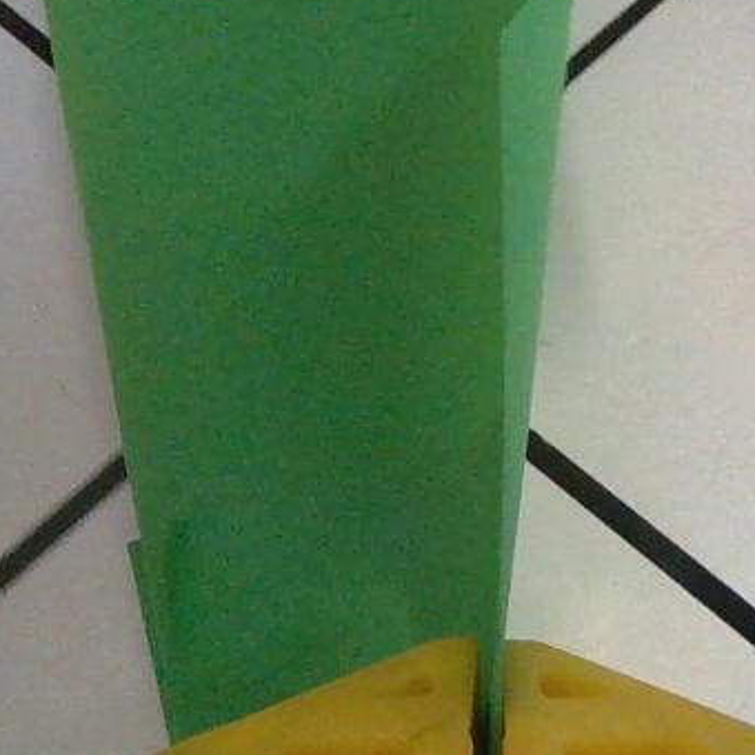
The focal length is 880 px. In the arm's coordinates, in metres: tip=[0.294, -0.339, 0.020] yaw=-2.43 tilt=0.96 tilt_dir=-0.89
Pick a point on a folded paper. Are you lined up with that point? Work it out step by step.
Folded paper: at (300, 314)
Spot straight below the gripper: (482, 698)
Gap right in the picture ≈ -0.026 m
Gap up in the picture ≈ 0.050 m
Picture right, in the arm's axes = (cos(yaw), sin(yaw)) = (cos(-2.43), sin(-2.43)) = (-0.757, -0.653)
Picture up, in the arm's axes = (-sin(yaw), cos(yaw)) = (0.653, -0.757)
Move = gap right * picture right + gap up * picture up = -0.026 * (-0.757, -0.653) + 0.050 * (0.653, -0.757) = (0.052, -0.021) m
New position = tip + move = (0.294, -0.339) + (0.052, -0.021) = (0.346, -0.360) m
Distance to move = sqrt(0.052^2 + (-0.021)^2) = 0.056 m
Lined up (within 0.02 m)? 0.056 >= 0.02, so no
